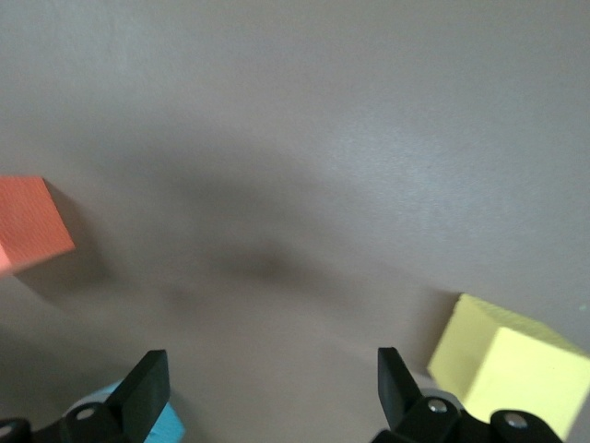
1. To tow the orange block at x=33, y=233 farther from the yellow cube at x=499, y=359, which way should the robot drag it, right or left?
Left.
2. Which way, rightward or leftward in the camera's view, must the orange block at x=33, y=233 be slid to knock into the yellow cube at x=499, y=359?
Rightward.
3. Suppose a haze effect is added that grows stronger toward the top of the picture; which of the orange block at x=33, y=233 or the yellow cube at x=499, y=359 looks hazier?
The orange block.
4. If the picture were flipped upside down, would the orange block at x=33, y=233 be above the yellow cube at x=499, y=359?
No.
